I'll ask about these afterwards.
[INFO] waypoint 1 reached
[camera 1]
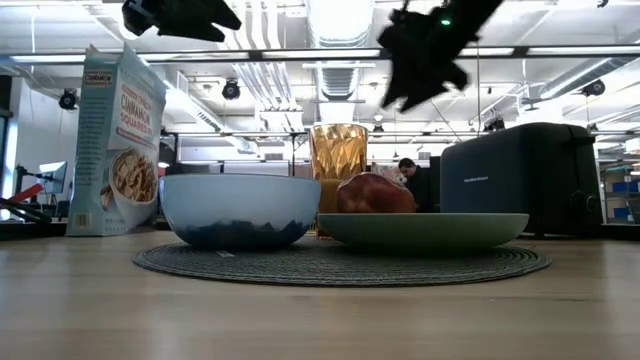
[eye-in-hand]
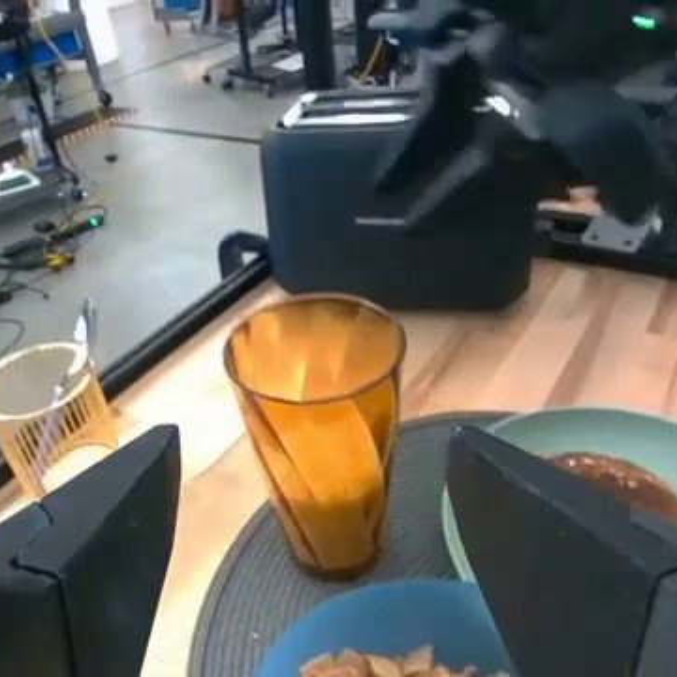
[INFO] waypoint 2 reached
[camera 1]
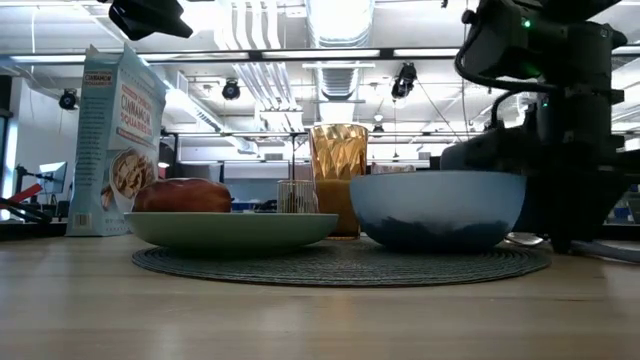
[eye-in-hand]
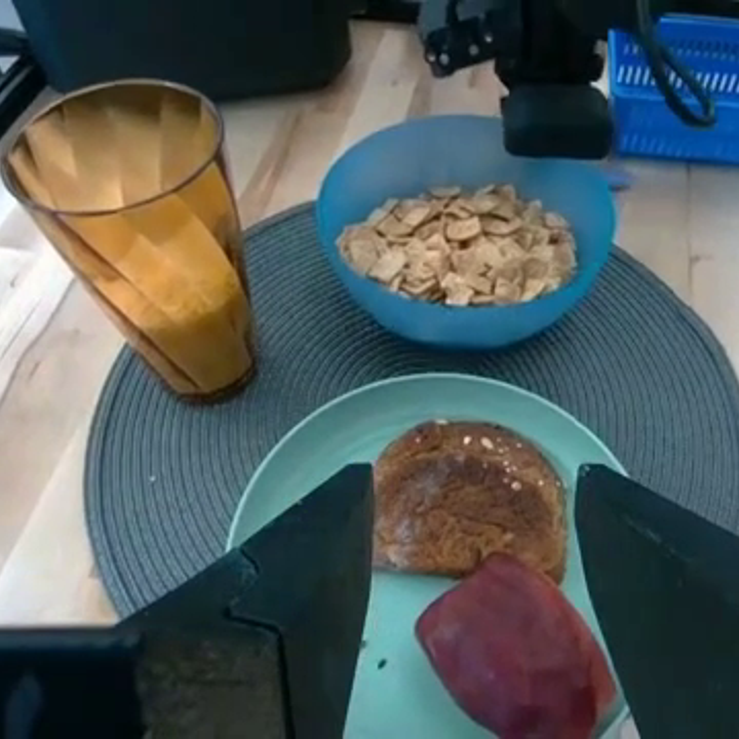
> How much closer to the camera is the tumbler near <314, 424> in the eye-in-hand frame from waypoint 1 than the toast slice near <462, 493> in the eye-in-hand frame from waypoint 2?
0.045 meters.
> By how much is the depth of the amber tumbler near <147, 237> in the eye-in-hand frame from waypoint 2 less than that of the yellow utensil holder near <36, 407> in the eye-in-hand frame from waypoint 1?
0.143 meters.
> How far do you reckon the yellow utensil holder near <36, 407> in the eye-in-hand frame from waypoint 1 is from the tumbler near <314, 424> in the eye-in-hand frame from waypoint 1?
Approx. 0.218 meters.
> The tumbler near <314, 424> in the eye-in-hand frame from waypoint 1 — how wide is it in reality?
Approx. 0.075 meters.
